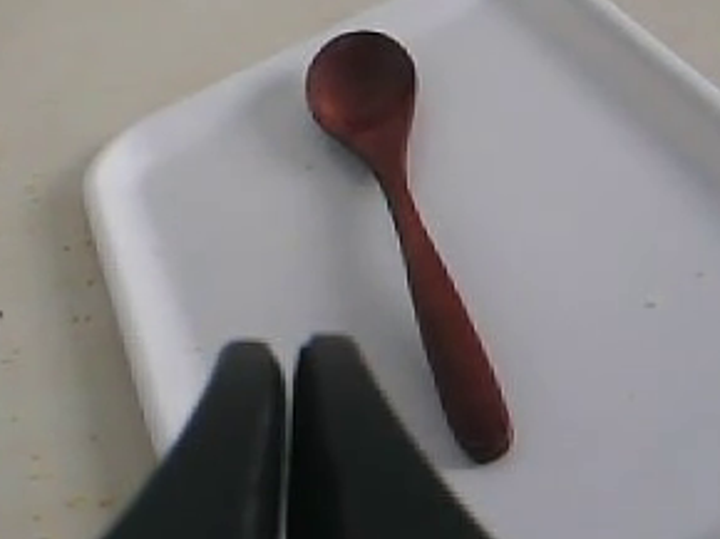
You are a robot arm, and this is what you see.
Is it the spot at (353,515) or the spot at (1,376) that's farther from the camera?
[A] the spot at (1,376)
[B] the spot at (353,515)
[A] the spot at (1,376)

What's the range from the camera to the spot at (189,182)?
[A] 0.845 m
[B] 0.449 m
[B] 0.449 m

between the spot at (425,26) and the spot at (36,532) which is further from camera
[A] the spot at (425,26)
[B] the spot at (36,532)
[A] the spot at (425,26)

In this image, which is closer: the spot at (552,493) or the spot at (455,1)?
[A] the spot at (552,493)
[B] the spot at (455,1)
[A] the spot at (552,493)

Give me the direct distance from the spot at (1,376) to the spot at (189,182).
[A] 0.050 m
[B] 0.096 m
[C] 0.013 m
[D] 0.026 m
[B] 0.096 m

